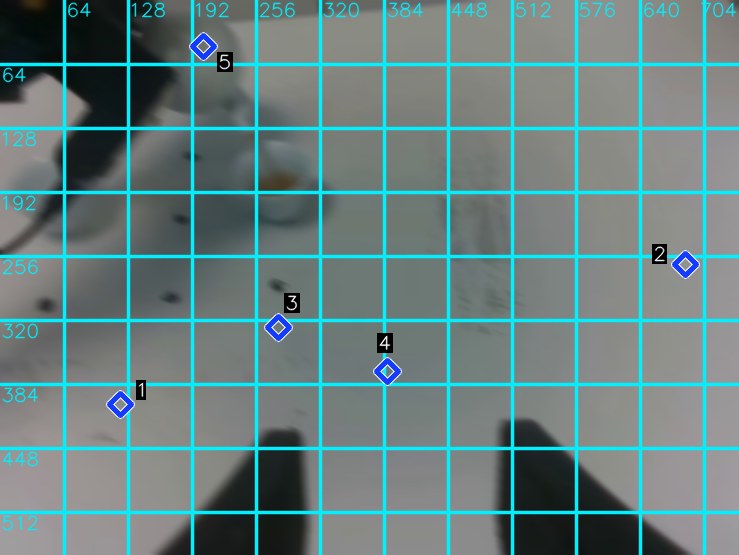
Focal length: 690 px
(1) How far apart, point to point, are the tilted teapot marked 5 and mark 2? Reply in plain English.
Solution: Just about 0.333 m.
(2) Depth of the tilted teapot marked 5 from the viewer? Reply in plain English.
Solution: Somewhere near 0.431 m.
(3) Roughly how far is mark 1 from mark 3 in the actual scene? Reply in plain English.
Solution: They're about 0.104 m apart.
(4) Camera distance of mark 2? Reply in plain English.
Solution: Looks like 0.451 m.
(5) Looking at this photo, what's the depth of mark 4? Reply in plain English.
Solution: It's about 0.417 m away.
